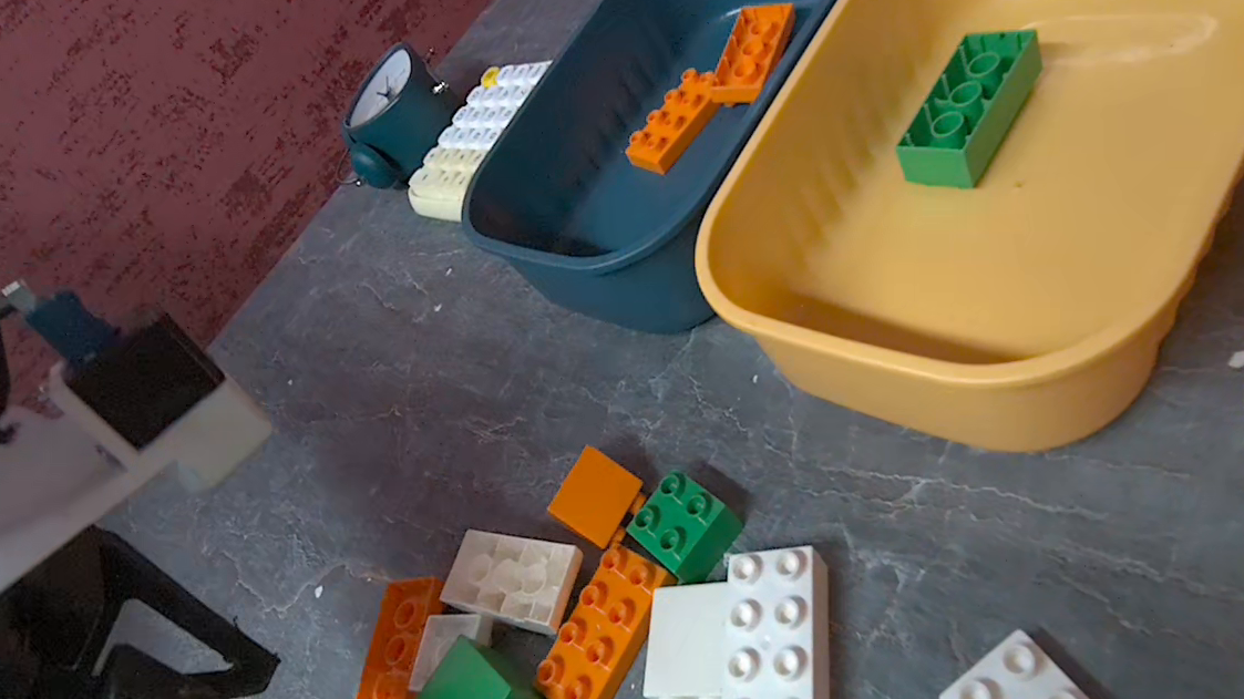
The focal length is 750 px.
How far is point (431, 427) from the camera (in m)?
0.431
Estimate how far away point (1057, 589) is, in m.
0.234
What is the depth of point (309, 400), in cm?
51.0
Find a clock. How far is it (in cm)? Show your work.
Position in the image: (400, 108)
Endpoints: (354, 170), (431, 73)
Span in pixels = √((431 − 354)² + (170 − 73)²) = 124 px
Real span ≈ 9.1 cm
Depth = focal length × real span / span in pixels = 750 × 9.1 / 124 = 55.0 cm
